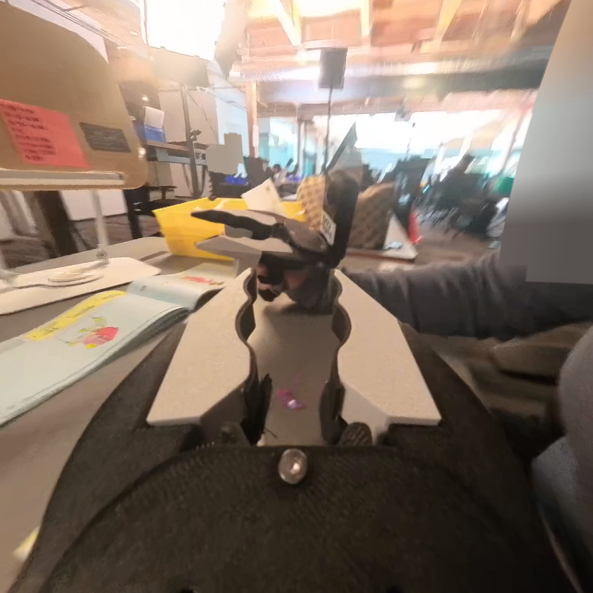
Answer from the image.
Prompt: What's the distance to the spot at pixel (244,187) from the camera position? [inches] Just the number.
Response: 144.8

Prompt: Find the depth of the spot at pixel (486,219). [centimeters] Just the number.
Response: 400.5

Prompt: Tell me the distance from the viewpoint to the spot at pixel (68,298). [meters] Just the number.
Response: 0.366

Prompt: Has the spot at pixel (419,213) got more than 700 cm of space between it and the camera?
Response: No

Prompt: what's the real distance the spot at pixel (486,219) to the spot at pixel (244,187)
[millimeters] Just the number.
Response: 3865

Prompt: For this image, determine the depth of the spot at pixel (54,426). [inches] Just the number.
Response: 7.2

